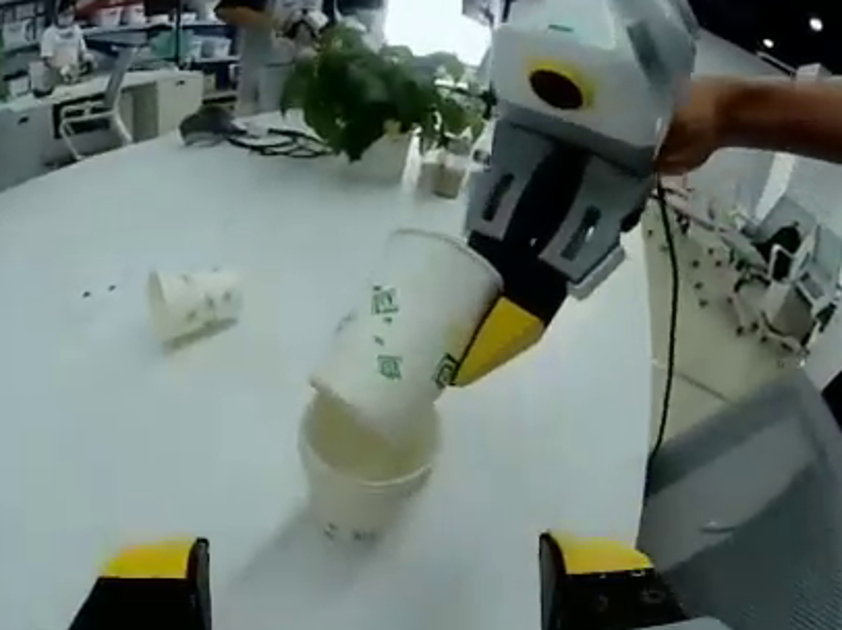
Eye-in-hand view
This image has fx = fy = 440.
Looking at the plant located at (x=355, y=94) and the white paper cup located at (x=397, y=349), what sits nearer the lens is the white paper cup.
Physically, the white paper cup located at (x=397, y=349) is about 8.6 centimeters in length.
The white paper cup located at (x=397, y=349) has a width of 4.9 centimeters.
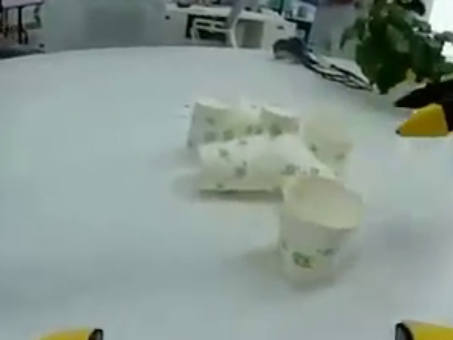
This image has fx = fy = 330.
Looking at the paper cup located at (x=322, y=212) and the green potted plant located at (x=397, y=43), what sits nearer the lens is the paper cup.
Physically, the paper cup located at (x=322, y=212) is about 9.4 centimeters in length.
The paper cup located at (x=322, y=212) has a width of 5.9 centimeters.
